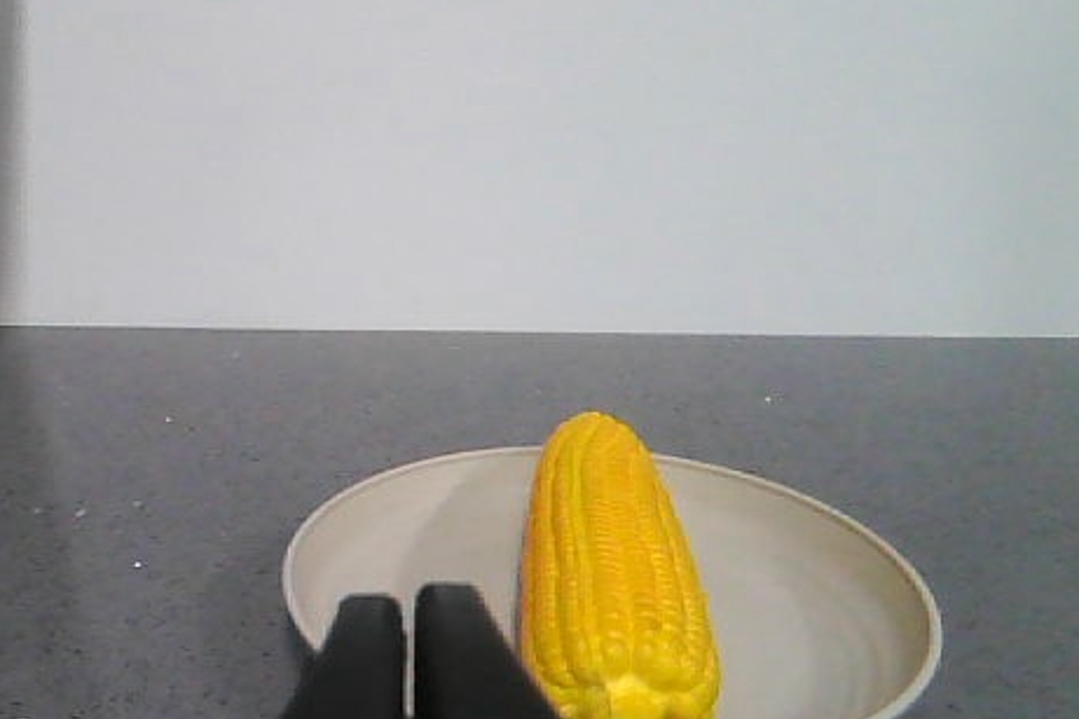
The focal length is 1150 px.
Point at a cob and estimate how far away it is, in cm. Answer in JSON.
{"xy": [612, 624], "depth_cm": 32.5}
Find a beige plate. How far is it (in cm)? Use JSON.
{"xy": [827, 621], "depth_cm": 37.3}
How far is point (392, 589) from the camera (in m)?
0.390
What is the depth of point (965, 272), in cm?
69.4
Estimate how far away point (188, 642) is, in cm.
38.0
